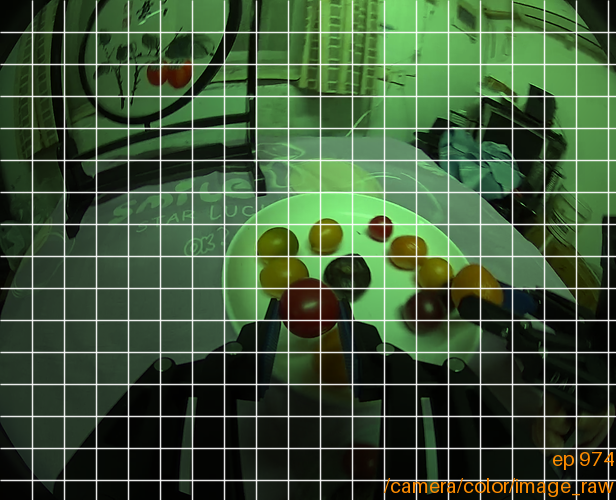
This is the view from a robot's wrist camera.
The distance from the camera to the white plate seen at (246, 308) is 18 centimeters.
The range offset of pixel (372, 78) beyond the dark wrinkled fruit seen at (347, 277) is 55 centimeters.
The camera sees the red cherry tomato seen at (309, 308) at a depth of 11 centimeters.
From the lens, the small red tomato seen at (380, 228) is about 27 centimeters away.
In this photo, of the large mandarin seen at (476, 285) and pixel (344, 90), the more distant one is pixel (344, 90).
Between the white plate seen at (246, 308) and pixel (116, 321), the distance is 14 centimeters.
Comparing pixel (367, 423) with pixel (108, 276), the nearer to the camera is pixel (367, 423).
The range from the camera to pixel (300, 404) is 14 centimeters.
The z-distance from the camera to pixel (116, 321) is 16 centimeters.
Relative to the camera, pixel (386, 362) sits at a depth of 7 centimeters.
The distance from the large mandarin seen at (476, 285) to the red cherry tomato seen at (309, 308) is 12 centimeters.
